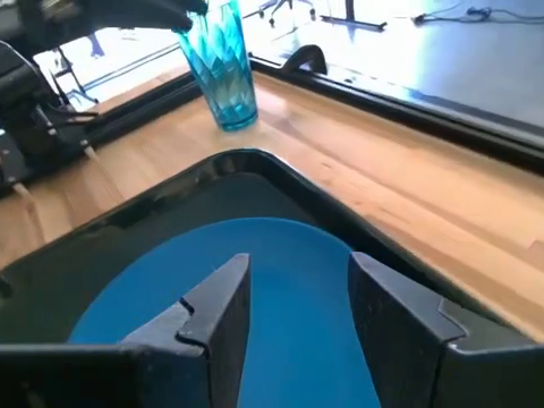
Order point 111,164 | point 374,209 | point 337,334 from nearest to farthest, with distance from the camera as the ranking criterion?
point 337,334 < point 374,209 < point 111,164

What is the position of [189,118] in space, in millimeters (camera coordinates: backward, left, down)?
(-578, 129, -135)

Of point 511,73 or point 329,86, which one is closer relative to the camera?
point 329,86

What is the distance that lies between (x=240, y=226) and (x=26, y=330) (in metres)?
0.21

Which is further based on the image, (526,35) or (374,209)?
(526,35)

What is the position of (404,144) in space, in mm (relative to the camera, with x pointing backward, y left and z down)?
(-413, -148, -67)

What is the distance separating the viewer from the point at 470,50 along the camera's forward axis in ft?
8.01

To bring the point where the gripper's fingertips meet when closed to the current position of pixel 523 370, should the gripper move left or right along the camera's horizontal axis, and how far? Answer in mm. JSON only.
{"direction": "right", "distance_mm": 20}

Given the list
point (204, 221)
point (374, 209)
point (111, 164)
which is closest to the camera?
point (374, 209)

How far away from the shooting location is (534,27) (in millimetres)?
2472

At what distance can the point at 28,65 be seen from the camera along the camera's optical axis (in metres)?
0.48

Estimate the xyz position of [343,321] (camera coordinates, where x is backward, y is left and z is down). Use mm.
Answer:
(-264, -52, 84)

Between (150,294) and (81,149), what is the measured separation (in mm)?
330

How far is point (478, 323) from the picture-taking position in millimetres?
65

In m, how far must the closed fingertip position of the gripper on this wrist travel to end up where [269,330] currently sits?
0.18

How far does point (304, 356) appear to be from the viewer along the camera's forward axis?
254 mm

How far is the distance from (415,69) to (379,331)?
104.05 inches

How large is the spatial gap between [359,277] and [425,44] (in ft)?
9.81

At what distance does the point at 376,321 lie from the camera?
84 mm

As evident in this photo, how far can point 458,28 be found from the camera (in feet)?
8.83

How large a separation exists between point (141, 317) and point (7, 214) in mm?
315

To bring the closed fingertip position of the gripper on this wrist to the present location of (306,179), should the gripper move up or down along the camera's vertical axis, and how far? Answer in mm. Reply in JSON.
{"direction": "up", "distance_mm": 43}

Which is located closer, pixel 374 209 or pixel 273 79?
pixel 374 209

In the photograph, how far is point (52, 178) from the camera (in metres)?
0.53

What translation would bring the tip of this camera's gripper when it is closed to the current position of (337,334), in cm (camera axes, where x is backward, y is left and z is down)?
(-14.9, -3.6, 7.3)

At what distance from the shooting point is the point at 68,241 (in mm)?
384

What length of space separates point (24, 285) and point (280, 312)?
0.27 meters
